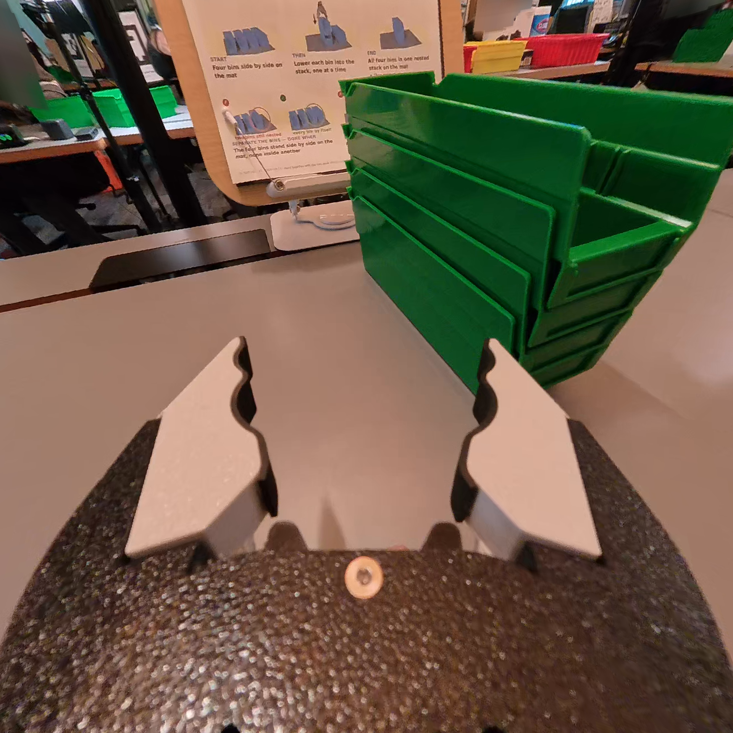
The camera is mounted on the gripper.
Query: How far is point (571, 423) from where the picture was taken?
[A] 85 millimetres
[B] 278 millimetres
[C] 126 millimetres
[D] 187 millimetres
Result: [A] 85 millimetres
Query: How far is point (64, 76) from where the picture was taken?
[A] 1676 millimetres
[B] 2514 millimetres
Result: [B] 2514 millimetres
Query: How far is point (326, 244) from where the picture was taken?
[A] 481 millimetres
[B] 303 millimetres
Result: [A] 481 millimetres
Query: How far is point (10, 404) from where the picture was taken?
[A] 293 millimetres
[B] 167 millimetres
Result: [A] 293 millimetres
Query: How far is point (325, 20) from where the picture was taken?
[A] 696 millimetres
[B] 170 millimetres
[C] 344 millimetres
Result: [C] 344 millimetres
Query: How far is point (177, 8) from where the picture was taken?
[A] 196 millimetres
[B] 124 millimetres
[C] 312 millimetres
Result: [C] 312 millimetres
